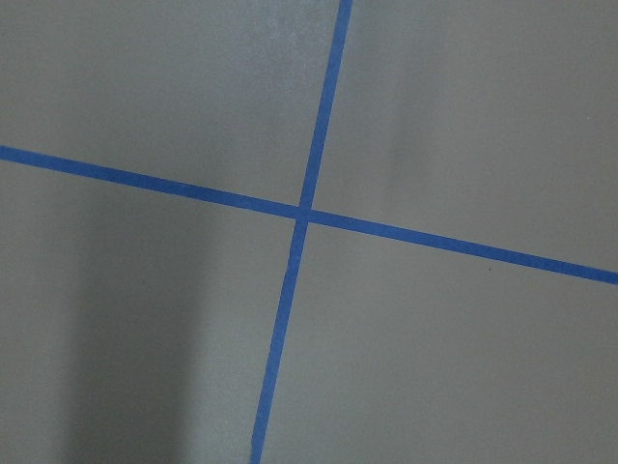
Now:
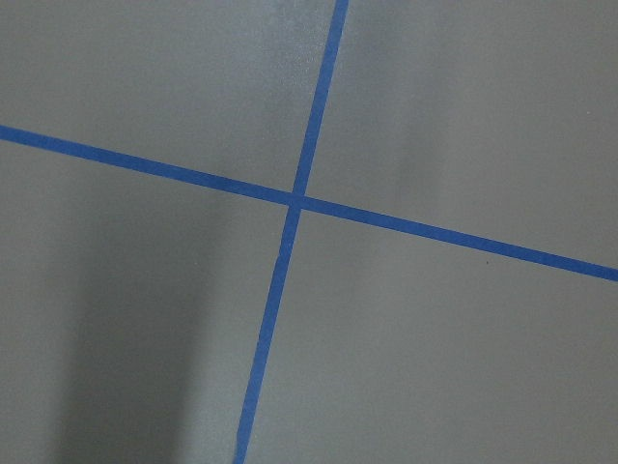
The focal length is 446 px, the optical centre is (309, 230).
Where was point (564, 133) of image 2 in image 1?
[565, 140]
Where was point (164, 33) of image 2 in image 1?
[168, 50]
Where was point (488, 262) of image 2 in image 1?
[491, 268]
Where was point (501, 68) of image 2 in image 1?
[503, 76]
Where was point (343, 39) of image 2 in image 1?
[345, 51]
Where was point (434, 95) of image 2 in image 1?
[436, 105]
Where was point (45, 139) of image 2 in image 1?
[54, 160]
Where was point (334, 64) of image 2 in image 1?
[337, 77]
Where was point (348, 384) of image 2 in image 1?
[356, 390]
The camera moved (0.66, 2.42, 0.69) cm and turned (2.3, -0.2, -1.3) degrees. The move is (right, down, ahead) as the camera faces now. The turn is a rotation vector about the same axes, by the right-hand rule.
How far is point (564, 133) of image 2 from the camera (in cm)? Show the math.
Same point in image 1: (565, 140)
Lens distortion: small
Without the rotation = (565, 140) rotated by (-2.3, 0.2, 1.3) degrees = (567, 164)
Shift in y = 164 - 133 = 31 px
Pixels from centre = 164 - 230 = -66 px
Depth = (focal length * move down - pixels from centre * move ahead) / shift = (446 * 2.42 - (-66) * 0.69) / 31 = (1079.32 - (-45.54)) / 31 = 1124.86 / 31 = 36.3 cm
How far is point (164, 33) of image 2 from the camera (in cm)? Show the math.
Same point in image 1: (168, 50)
Lens distortion: small
Without the rotation = (168, 50) rotated by (-2.3, 0.2, 1.3) degrees = (176, 68)
Shift in y = 68 - 33 = 35 px
Pixels from centre = 68 - 230 = -162 px
Depth = (focal length * move down - pixels from centre * move ahead) / shift = (446 * 2.42 - (-162) * 0.69) / 35 = (1079.32 - (-111.78)) / 35 = 1191.1 / 35 = 34.0 cm
